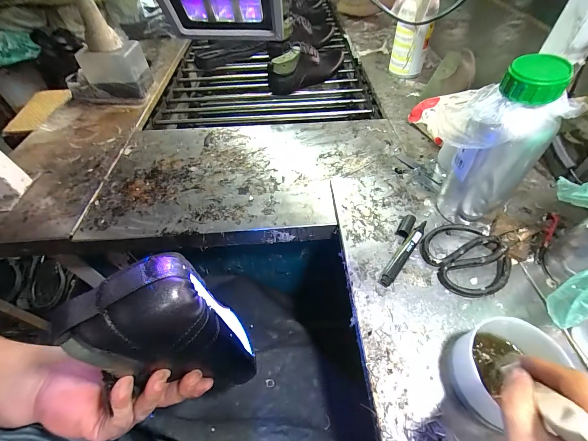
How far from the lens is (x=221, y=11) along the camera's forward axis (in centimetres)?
26.7

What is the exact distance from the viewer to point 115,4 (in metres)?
1.924

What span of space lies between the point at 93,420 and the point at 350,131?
59.0 cm

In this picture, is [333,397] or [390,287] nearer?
[390,287]

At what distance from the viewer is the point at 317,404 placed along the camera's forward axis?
0.422m

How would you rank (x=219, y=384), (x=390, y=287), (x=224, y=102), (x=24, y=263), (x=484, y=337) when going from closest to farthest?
(x=484, y=337) < (x=390, y=287) < (x=219, y=384) < (x=224, y=102) < (x=24, y=263)

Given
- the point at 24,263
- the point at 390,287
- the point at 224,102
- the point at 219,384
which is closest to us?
the point at 390,287

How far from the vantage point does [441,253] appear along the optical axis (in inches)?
15.23

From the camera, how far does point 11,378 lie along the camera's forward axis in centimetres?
26.0

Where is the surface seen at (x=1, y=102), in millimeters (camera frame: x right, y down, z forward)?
(-2028, -823, 1959)

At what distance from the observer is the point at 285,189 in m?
0.492

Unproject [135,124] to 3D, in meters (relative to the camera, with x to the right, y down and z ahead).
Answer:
(-0.381, -0.232, 0.669)

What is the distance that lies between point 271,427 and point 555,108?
0.497 meters

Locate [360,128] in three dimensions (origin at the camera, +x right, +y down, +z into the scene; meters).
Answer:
(0.152, -0.208, 0.605)

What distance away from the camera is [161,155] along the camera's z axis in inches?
22.75

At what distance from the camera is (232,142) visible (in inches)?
23.24

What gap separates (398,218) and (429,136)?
237mm

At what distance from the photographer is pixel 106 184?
1.743 ft

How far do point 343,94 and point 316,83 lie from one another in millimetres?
94

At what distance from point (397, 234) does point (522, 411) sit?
25.8 centimetres

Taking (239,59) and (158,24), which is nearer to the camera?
(239,59)

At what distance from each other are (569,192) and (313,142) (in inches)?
16.11

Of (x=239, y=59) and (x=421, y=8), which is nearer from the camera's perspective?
(x=421, y=8)
